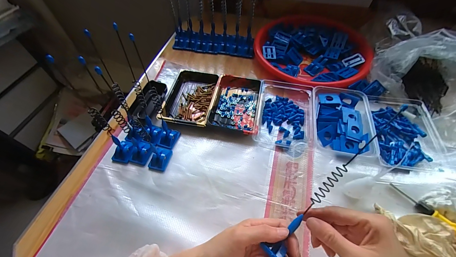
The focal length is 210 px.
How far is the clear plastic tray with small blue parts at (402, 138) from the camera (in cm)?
42.4
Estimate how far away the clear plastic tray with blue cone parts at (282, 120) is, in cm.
45.4
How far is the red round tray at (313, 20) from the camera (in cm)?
56.3
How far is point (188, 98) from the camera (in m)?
0.477
